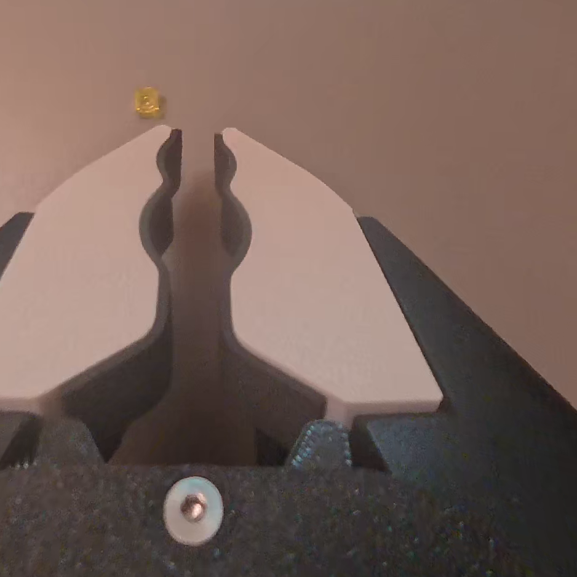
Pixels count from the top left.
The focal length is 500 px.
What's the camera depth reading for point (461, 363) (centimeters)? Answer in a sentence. The photo places point (461, 363) at a depth of 7.8 centimeters.
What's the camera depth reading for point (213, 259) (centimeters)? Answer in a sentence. The photo places point (213, 259) at a depth of 15.2 centimeters.
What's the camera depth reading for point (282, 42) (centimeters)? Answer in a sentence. The photo places point (282, 42) at a depth of 16.5 centimeters.
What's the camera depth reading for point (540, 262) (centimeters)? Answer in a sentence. The photo places point (540, 262) at a depth of 17.2 centimeters.
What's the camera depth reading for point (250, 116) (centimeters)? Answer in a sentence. The photo places point (250, 116) at a depth of 15.9 centimeters.
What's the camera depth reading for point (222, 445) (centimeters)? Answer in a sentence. The photo places point (222, 445) at a depth of 14.8 centimeters.
